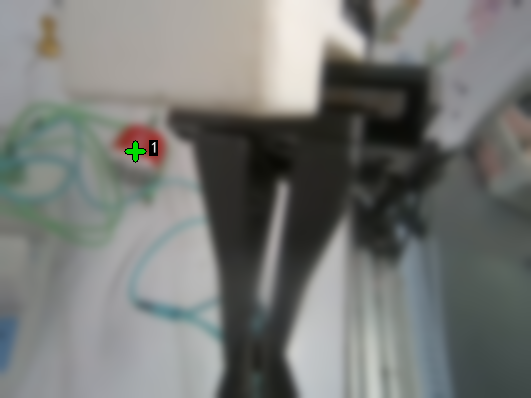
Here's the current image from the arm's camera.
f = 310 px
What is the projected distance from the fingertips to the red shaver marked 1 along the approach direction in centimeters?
About 26.0 cm along the axis.
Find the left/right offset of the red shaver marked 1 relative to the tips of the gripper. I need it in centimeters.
Looks like 13.9 cm to the left.
